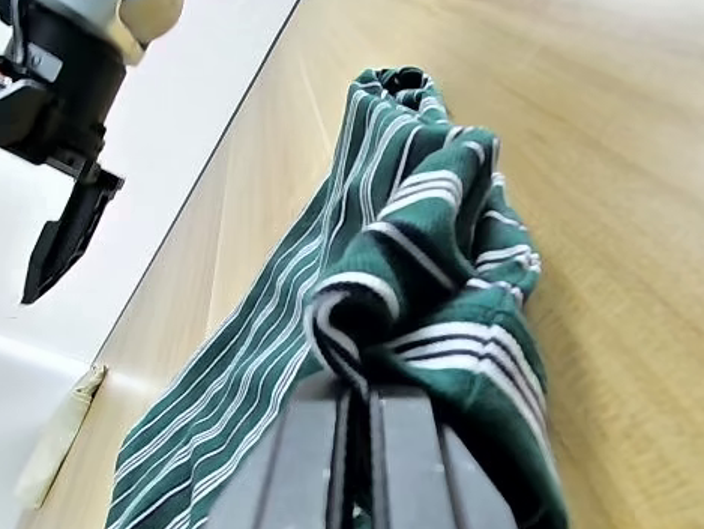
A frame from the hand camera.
Q1. Tell me how far into the scene pixel 415,481 sits, measured from the camera. Report lengths in cm. Leave out the unit.
A1. 5.9

Q2. Work out how far pixel 448,490 is from the camera's viewpoint. Report lengths in cm. Leave out the unit.
A2. 5.8

Q3. camera to pixel 625,229 longer than camera to pixel 451,335?
A3. yes

Q4. For pixel 431,175 and pixel 529,468, which is farther from the camera?
A4. pixel 431,175

Q5. Give me the depth of pixel 460,501. Report lengths in cm. Leave out the unit.
A5. 5.7

Q6. Estimate the real-world distance between pixel 529,468 and pixel 448,490. Report lengths in cm. Leave out the unit.
A6. 2.4

